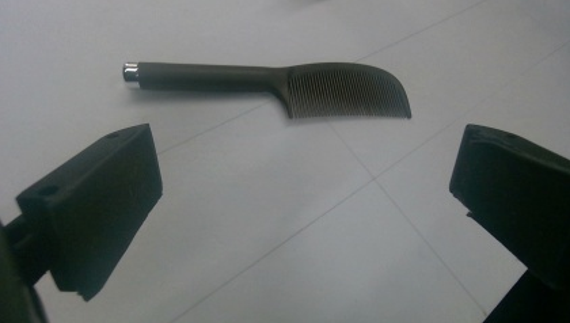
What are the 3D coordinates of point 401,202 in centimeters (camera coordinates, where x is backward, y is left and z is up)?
(-20.6, -8.1, -2.9)

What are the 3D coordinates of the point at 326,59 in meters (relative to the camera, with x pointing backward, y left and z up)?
(-0.255, -0.036, 0.089)

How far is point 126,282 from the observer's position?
0.16 meters

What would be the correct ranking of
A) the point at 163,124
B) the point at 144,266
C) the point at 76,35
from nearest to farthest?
the point at 144,266
the point at 163,124
the point at 76,35

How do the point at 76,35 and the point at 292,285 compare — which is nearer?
the point at 292,285

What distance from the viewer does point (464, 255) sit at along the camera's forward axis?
19.6 centimetres

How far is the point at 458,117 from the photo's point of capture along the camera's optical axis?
0.816 ft

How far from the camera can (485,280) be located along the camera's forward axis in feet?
0.63

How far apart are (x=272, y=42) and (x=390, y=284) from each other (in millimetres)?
207

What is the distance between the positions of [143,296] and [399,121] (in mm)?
214

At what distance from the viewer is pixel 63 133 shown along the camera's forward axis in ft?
0.62

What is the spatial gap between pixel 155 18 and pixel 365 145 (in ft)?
0.67

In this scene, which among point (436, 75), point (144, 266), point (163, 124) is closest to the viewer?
point (144, 266)

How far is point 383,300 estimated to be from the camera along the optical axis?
175mm

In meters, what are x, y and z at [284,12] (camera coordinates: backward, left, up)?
(-0.272, 0.001, 0.138)

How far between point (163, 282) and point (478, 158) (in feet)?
0.52

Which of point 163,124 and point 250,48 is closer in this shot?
point 163,124

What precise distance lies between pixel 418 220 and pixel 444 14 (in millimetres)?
237

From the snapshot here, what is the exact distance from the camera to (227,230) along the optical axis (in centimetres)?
17.9

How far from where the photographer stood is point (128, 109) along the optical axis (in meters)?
0.20

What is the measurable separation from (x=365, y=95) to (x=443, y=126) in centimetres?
7.0

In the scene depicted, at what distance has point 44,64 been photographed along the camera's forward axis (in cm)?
20.9

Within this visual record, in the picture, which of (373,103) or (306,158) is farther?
(373,103)
